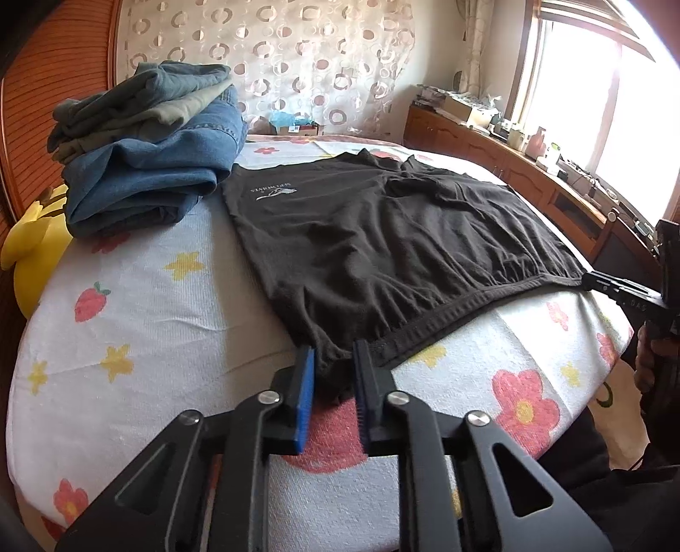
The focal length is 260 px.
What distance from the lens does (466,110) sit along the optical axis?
1372 mm

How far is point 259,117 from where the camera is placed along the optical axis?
1.644m

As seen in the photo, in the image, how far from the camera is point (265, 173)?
269 millimetres

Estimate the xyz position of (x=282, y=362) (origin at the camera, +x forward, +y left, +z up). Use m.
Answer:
(0.128, 0.026, -0.039)

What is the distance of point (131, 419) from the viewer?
0.089 metres

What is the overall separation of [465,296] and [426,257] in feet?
0.139

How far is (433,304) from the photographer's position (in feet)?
0.512

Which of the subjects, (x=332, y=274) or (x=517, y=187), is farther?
(x=517, y=187)

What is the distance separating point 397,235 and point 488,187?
25.7 cm

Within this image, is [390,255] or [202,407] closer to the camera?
[202,407]

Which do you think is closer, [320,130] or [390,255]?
[390,255]

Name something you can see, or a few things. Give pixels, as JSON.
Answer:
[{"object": "yellow plush", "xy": [34, 251]}]

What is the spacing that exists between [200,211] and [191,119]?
0.289 ft

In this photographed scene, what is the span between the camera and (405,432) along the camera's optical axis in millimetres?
64

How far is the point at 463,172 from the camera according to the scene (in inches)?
15.83

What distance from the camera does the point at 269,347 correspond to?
13.3cm

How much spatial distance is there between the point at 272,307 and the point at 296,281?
0.071 feet

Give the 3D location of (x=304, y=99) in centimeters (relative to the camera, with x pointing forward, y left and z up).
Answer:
(164.1, 22.6, 143.6)
